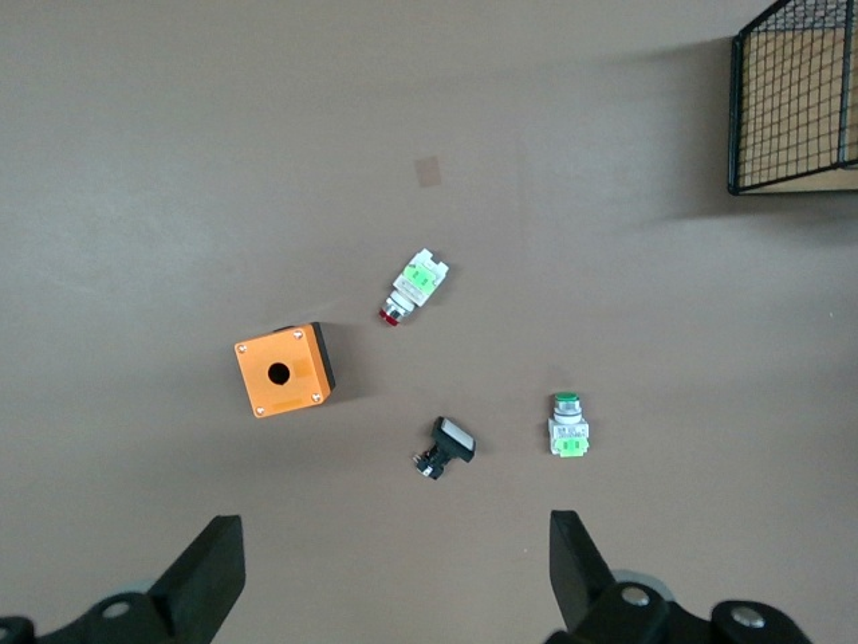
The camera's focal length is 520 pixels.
**Question:** If the green-capped switch at x=567, y=424 were turned to face toward the red button at x=412, y=286, which way would it face in the image, right or left?
**Answer:** Left

**Question:** After turning the image a quarter turn clockwise, would the red button at x=412, y=286 sit above or below the green-capped switch at x=567, y=424?
**Answer:** Above

**Question:** In a coordinate system for this image where y increases upward, would the red button at x=412, y=286 get a lower y value than the small black switch at x=447, y=447?
**Answer:** No

